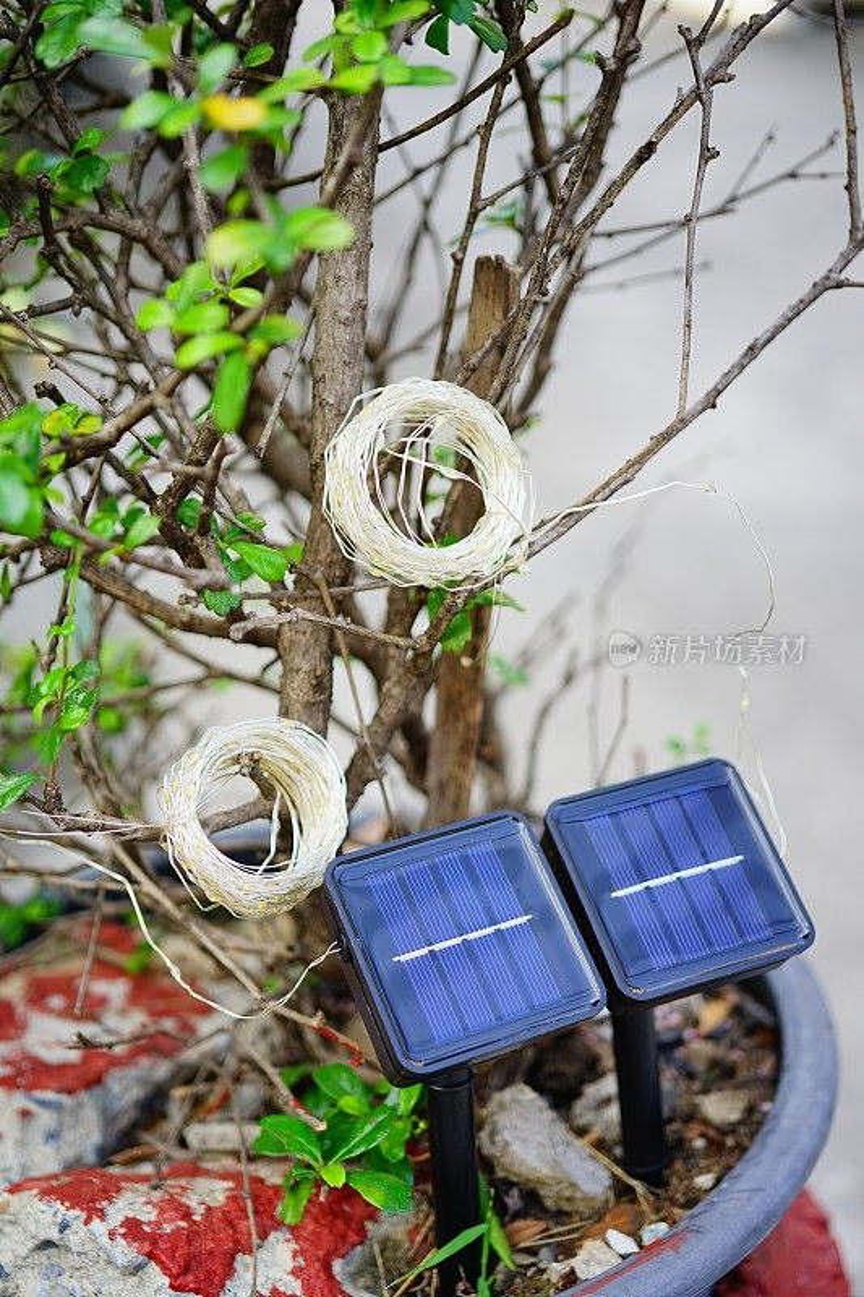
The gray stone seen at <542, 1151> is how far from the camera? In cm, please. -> 78.4 centimetres.
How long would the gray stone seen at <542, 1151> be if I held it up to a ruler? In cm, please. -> 6.6 centimetres.
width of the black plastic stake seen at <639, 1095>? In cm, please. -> 1.7 centimetres.
